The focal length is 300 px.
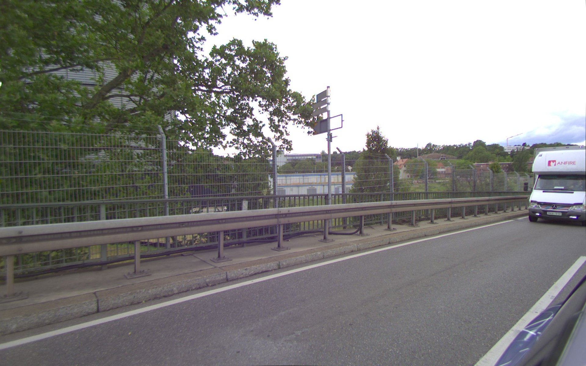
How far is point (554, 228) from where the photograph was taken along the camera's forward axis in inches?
404

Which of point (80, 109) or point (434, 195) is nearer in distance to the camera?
point (80, 109)

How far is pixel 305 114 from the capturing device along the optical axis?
1089cm

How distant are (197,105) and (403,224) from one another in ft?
23.0

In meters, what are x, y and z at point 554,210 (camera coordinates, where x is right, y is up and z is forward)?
(10.39, -1.18, 11.86)

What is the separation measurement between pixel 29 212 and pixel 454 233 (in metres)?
9.86

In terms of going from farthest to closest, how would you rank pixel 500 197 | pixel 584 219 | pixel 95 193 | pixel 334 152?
pixel 500 197 > pixel 584 219 > pixel 334 152 > pixel 95 193

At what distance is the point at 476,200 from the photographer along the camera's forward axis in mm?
12381

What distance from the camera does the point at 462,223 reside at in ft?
33.7

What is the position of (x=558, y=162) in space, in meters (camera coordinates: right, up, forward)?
(11.24, 0.68, 12.67)

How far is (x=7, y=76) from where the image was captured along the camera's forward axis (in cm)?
518

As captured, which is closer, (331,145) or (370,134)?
(331,145)

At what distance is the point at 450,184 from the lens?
520 inches

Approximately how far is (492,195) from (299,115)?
951cm

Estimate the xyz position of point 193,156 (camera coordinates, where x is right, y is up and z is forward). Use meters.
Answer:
(-2.10, 0.49, 6.68)

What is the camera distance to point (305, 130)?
37.1ft

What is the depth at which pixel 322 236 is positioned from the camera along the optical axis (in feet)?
96.8

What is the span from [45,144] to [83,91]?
236 centimetres

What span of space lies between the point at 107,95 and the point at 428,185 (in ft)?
36.6

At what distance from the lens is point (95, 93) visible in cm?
735

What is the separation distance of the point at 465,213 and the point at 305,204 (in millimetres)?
8066

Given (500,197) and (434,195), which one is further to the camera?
(500,197)

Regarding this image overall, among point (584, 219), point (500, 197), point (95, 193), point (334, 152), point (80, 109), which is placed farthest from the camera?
point (500, 197)
